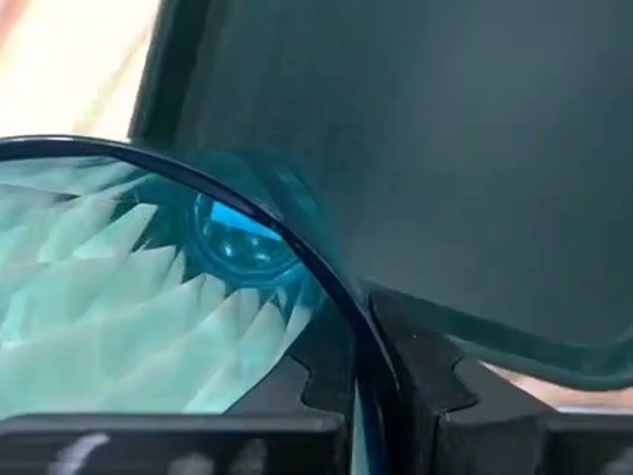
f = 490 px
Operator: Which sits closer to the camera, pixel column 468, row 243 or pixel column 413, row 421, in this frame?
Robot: Pixel column 413, row 421.
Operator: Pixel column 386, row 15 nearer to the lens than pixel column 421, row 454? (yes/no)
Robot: No.
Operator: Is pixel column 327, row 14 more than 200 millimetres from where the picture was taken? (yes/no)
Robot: Yes.
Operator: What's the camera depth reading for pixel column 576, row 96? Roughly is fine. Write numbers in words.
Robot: Two hundred seventy-six millimetres.
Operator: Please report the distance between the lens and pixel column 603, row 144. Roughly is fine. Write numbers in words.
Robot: Two hundred seventy-nine millimetres.
